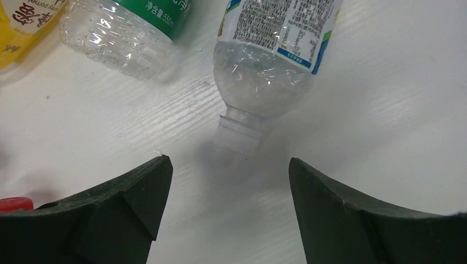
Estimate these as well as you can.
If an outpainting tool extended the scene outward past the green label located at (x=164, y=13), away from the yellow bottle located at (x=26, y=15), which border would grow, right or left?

Right.

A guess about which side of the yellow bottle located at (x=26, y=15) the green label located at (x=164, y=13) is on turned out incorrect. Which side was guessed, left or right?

Left.

